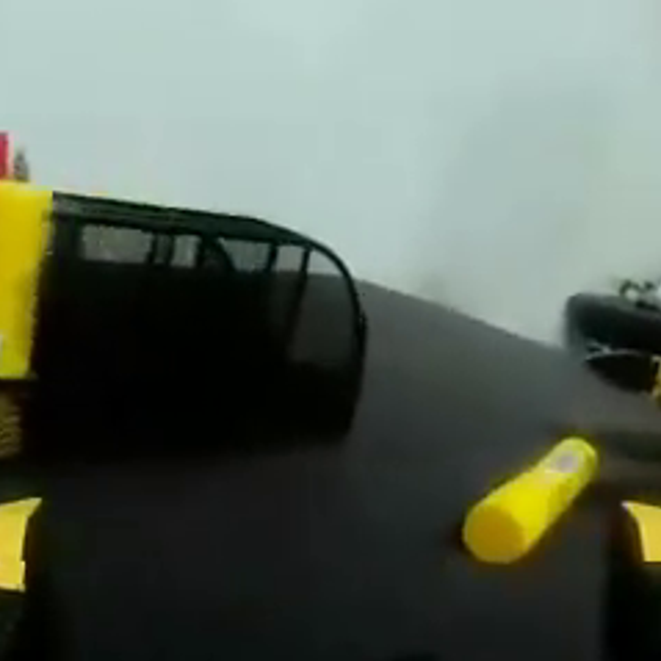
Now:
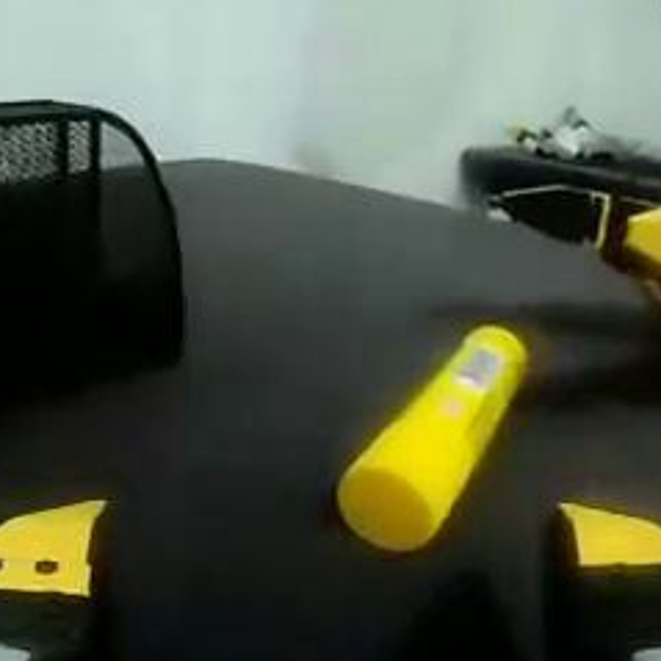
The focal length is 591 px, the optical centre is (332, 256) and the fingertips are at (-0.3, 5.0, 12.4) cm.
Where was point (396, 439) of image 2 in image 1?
[509, 490]
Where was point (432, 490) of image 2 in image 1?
[527, 523]
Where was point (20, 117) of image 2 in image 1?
[248, 235]
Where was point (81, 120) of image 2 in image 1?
[294, 245]
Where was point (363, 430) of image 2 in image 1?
[484, 486]
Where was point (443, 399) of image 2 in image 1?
[541, 473]
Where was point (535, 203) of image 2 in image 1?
[611, 361]
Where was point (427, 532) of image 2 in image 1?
[519, 551]
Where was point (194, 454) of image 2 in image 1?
[352, 495]
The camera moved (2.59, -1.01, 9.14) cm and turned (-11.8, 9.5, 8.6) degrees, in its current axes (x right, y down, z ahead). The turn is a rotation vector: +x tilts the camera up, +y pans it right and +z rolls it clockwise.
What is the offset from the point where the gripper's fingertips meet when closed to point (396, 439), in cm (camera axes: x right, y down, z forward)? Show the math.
In image 1: (509, 490)
Lens distortion: too large to triangulate
Estimated depth ≈ 15.5 cm
Right of the camera ≈ 1.8 cm
Down from the camera ≈ 5.0 cm
Offset = (right, down, depth) − fingertips = (1.8, 5.0, 15.5) − (-0.3, 5.0, 12.4) = (2.1, 0.0, 3.1) cm
Between the fingers? no
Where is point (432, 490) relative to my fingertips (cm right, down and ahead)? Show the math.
In image 1: (527, 523)
Lens distortion: too large to triangulate
Estimated depth ≈ 13.9 cm
Right of the camera ≈ 2.5 cm
Down from the camera ≈ 5.9 cm
Offset = (right, down, depth) − fingertips = (2.5, 5.9, 13.9) − (-0.3, 5.0, 12.4) = (2.8, 0.9, 1.5) cm
Between the fingers? maybe
